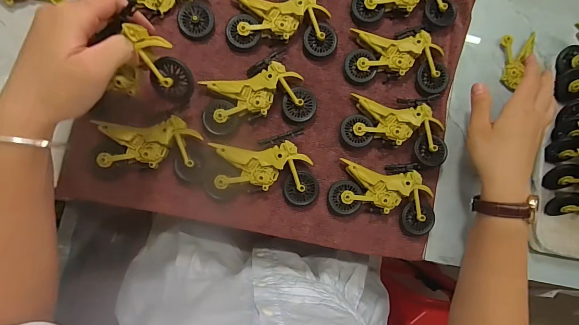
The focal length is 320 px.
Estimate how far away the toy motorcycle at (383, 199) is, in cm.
34.8
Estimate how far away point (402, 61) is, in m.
0.349
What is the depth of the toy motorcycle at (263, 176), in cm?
33.6
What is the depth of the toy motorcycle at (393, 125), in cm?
35.2
